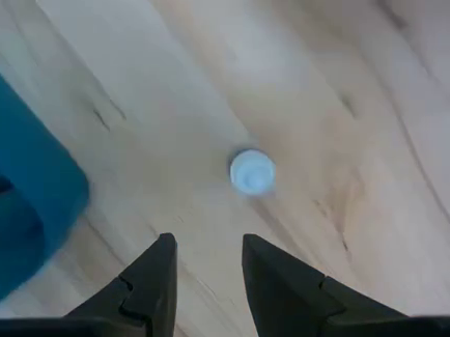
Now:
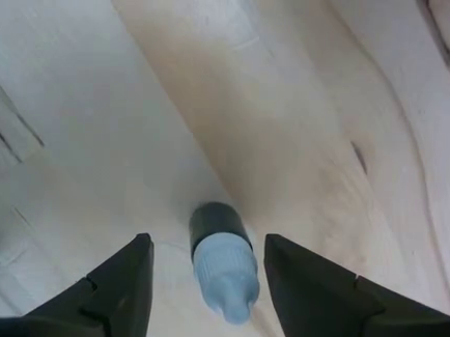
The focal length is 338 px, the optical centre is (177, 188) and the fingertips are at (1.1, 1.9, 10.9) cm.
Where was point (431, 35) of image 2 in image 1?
[384, 14]
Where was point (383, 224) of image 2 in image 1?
[375, 156]
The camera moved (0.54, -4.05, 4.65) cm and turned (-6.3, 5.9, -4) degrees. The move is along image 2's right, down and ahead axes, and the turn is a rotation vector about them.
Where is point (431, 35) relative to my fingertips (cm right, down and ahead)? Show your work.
Same point in image 1: (384, 14)
Lens distortion: small
With the camera's turn undone = (384, 14) rotated by (6.3, -5.9, 4) degrees = (362, -10)
Disparity in x = 362 - 431 = -69 px
Pixels from centre = 362 - 177 = 185 px
Depth = (focal length · move right - pixels from centre · move ahead) / disparity = (338 · 0.54 - 185 · 4.65) / (-69) = (182.52 - 860.25) / (-69) = -677.73 / (-69) = 9.8 cm
Right of the camera = (x - centre x) · depth / focal length = (431 - 177) · 9.8 / 338 = 7.4 cm
Down from the camera = (y - centre y) · depth / focal length = (35 - 188) · 9.8 / 338 = -4.4 cm
Offset = (right, down, depth) - fingertips = (7.4, -4.4, 9.8) - (1.1, 1.9, 10.9) = (6.3, -6.3, -1.1) cm
Would closing now pinch that exact spot? no
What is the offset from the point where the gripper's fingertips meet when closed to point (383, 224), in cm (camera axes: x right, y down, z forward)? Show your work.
Same point in image 1: (375, 156)
Lens distortion: small
With the camera's turn undone = (375, 156) rotated by (6.3, -5.9, 4) degrees = (336, 133)
Disparity in y = 133 - 224 = -91 px
Pixels from centre = 133 - 188 = -55 px
Depth = (focal length · move down - pixels from centre · move ahead) / disparity = (338 · (-4.05) - (-55) · 4.65) / (-91) = (-1368.9 - (-255.75)) / (-91) = -1113.15 / (-91) = 12.2 cm
Right of the camera = (x - centre x) · depth / focal length = (383 - 177) · 12.2 / 338 = 7.4 cm
Down from the camera = (y - centre y) · depth / focal length = (224 - 188) · 12.2 / 338 = 1.3 cm
Offset = (right, down, depth) - fingertips = (7.4, 1.3, 12.2) - (1.1, 1.9, 10.9) = (6.3, -0.6, 1.3) cm
Would closing now pinch that exact spot? no
